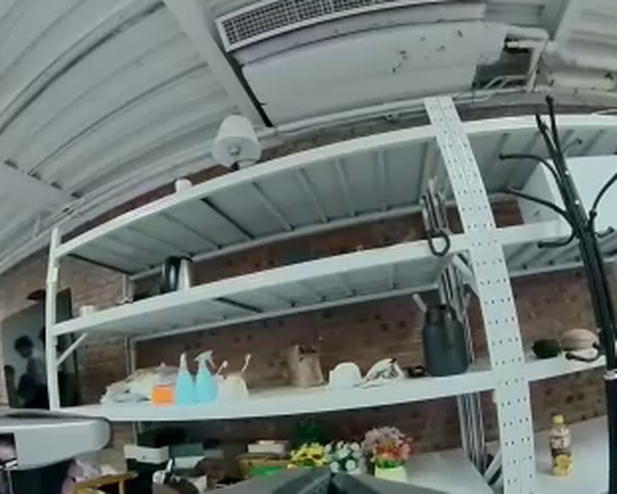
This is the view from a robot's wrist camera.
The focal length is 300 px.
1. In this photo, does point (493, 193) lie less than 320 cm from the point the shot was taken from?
Yes.
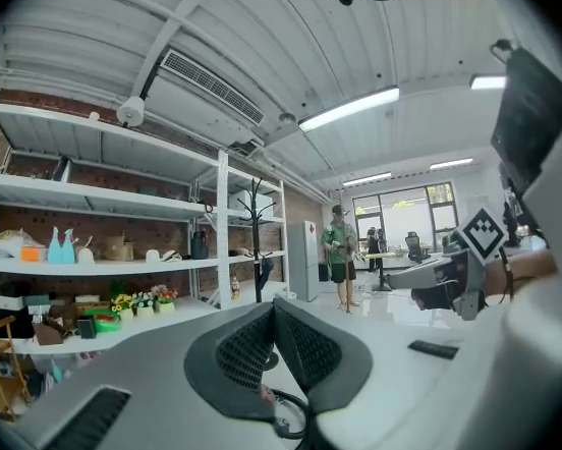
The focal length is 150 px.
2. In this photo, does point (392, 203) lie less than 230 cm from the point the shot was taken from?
No.
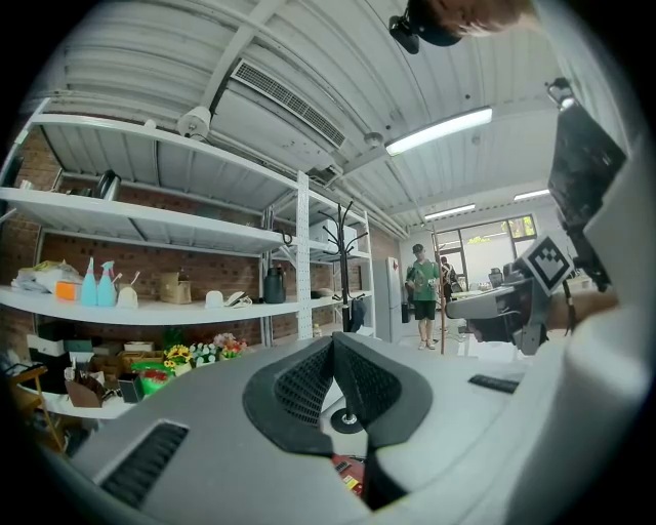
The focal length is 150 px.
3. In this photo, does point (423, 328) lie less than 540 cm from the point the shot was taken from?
Yes.
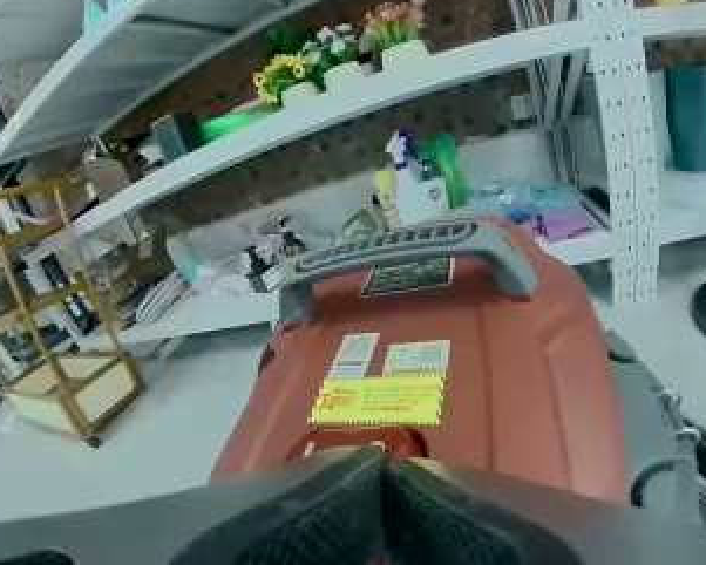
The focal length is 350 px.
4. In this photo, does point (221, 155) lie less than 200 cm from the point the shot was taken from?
Yes.
